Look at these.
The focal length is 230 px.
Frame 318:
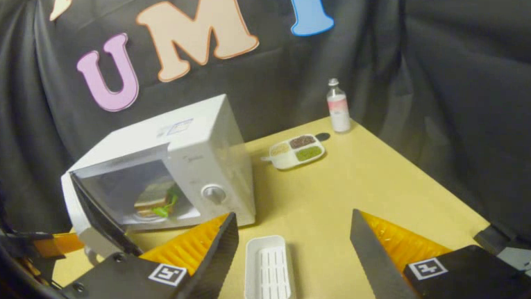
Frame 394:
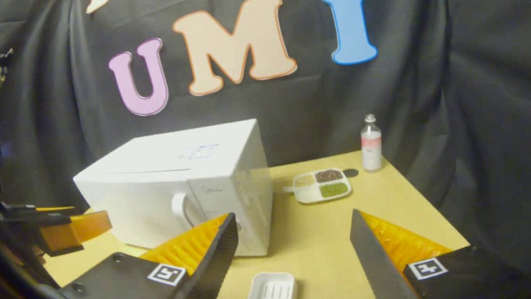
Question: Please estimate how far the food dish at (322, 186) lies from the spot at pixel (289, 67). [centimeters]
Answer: About 42.2 centimeters

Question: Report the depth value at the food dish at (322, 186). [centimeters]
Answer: About 61.7 centimeters

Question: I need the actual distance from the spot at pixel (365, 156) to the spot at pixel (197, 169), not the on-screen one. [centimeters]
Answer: About 49.0 centimeters

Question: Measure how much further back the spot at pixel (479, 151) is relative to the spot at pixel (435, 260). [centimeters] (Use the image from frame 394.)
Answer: About 46.7 centimeters

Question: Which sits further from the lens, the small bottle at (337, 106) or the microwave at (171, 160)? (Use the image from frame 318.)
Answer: The small bottle

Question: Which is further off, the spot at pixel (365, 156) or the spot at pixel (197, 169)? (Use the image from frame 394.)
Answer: The spot at pixel (365, 156)

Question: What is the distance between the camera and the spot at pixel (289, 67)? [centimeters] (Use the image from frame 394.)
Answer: About 65.6 centimeters

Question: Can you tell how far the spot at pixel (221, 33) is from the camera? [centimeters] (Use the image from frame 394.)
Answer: About 61.2 centimeters

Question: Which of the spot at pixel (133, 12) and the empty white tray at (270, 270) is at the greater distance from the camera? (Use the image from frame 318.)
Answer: The spot at pixel (133, 12)

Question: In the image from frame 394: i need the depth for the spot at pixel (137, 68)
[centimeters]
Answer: About 69.9 centimeters

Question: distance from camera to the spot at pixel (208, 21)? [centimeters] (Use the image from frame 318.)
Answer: About 59.9 centimeters

